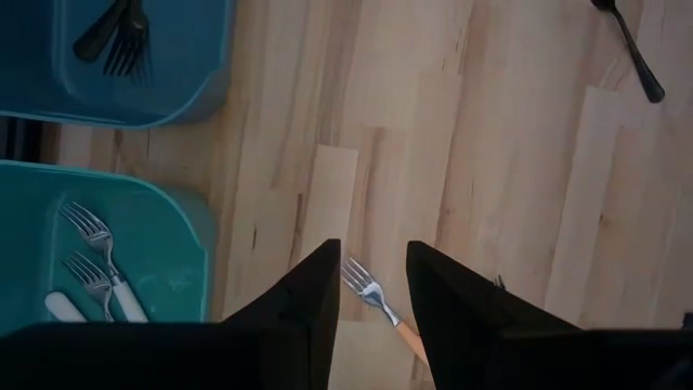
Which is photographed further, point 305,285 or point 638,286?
point 638,286

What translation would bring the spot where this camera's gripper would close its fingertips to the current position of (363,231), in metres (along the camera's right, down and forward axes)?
(0.005, 0.015, 0.248)

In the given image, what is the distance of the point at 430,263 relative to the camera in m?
0.087

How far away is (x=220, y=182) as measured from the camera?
33.7 cm

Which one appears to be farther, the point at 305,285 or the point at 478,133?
the point at 478,133

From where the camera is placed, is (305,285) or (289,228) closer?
(305,285)

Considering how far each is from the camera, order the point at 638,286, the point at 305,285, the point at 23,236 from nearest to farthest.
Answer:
the point at 305,285, the point at 23,236, the point at 638,286

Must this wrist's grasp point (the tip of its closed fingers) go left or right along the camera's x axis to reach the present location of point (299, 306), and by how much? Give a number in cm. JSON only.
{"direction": "left", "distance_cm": 1.9}

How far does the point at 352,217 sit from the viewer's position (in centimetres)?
35.5

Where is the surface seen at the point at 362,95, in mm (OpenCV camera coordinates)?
(13, -101, 345)

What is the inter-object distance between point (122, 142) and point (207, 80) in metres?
0.158

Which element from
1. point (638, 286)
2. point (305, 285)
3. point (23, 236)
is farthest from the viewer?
point (638, 286)

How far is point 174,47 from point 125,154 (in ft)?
0.361

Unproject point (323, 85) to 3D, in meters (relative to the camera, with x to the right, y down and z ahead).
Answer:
(-0.025, -0.110, 0.340)

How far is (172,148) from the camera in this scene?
33.0 centimetres

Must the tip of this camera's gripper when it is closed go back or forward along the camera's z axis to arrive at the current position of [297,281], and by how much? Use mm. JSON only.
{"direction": "back", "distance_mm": 34}

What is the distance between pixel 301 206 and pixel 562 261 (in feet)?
0.959

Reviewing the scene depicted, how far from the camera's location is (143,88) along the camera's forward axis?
0.320 metres

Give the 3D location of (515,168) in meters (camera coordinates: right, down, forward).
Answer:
(0.177, -0.031, 0.369)

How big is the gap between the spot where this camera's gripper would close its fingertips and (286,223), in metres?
0.249

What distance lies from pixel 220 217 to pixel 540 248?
33.9 cm

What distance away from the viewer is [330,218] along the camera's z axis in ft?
1.156

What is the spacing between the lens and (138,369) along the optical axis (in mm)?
35

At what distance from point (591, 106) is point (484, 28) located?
14.5cm

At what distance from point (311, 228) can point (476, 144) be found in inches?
7.51

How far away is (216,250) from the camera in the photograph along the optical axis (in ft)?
1.124

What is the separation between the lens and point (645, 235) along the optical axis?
0.393 meters
